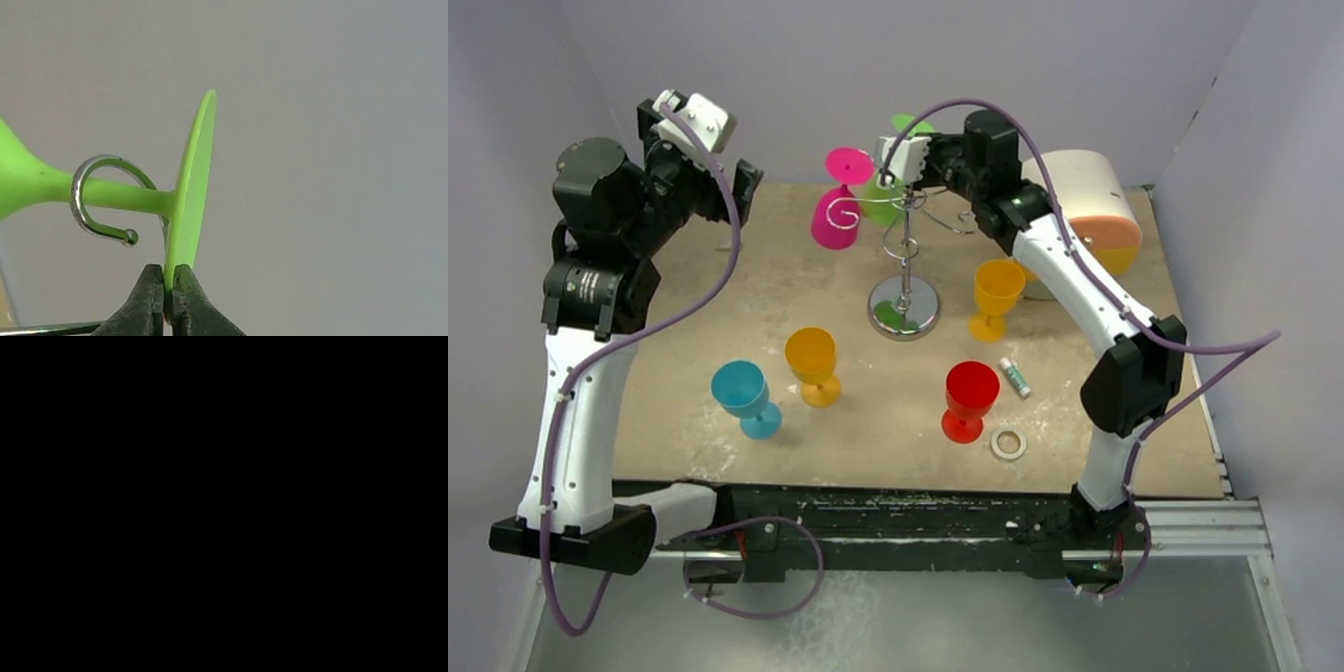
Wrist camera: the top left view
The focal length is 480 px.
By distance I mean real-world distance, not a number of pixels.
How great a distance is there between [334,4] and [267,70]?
0.066 m

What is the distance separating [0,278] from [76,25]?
0.284m

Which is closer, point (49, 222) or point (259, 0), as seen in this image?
point (259, 0)

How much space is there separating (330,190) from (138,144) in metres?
0.175

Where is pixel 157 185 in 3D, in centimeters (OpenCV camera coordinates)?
(-6.2, 1.7, 44.4)

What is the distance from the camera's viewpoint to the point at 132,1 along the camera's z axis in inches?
16.42

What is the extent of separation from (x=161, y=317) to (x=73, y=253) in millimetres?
420

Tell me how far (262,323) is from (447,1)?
293 millimetres

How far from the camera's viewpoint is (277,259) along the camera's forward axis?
0.424m

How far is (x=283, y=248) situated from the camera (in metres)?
0.421

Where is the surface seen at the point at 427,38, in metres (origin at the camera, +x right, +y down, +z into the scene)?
(0.141, -0.089, 0.361)

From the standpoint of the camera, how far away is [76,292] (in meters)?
0.498

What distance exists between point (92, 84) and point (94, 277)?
19.7 cm

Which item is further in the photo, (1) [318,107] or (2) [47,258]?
(2) [47,258]

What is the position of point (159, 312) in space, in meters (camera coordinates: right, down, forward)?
(-0.014, 0.031, 0.101)

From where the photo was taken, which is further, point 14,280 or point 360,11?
point 14,280

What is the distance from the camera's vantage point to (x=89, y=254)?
1.585ft

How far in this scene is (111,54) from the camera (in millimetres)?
432

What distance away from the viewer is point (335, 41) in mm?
378

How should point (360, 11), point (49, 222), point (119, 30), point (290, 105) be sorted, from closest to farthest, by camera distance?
point (360, 11)
point (290, 105)
point (119, 30)
point (49, 222)

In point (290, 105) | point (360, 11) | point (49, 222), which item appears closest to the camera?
point (360, 11)

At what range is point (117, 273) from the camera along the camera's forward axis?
1.566 feet

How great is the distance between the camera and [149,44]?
16.56 inches
